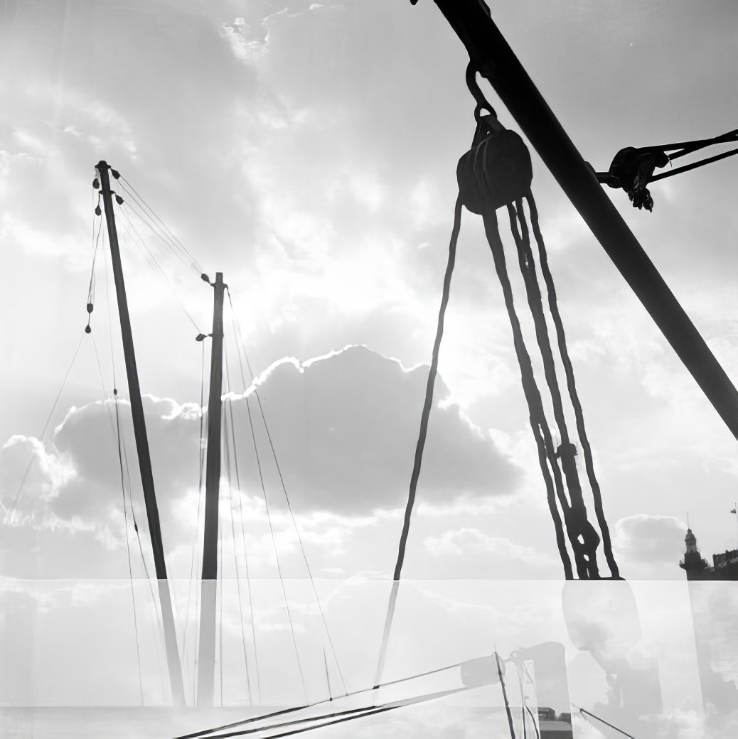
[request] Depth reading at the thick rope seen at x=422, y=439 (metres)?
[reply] ~2.14 metres
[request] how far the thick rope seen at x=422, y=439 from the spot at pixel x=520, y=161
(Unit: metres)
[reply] ~0.80 metres
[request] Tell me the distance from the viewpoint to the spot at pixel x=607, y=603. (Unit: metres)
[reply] ~1.87 metres
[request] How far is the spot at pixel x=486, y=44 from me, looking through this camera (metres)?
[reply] ~1.69 metres
